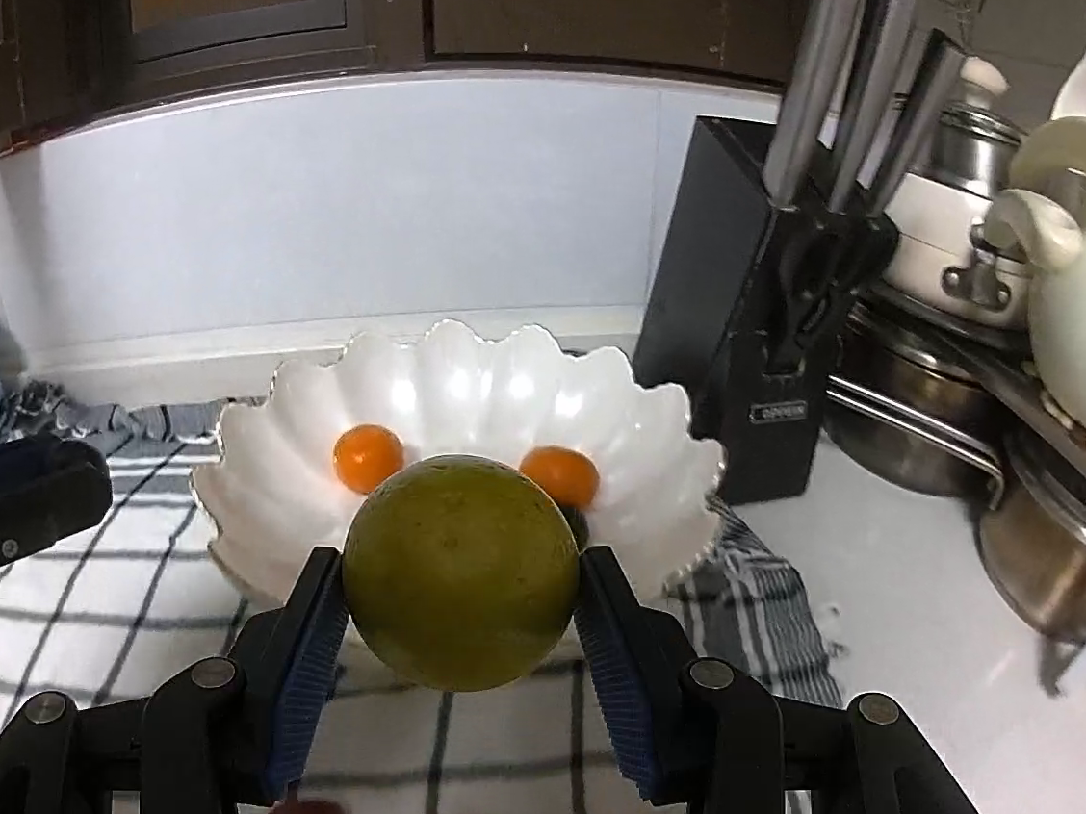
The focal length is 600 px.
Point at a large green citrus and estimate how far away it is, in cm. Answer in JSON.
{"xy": [459, 572], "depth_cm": 9.5}
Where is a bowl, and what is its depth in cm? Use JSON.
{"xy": [279, 460], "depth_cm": 35.9}
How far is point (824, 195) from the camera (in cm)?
24.5
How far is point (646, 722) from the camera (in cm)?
6.7
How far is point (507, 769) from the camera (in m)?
0.22
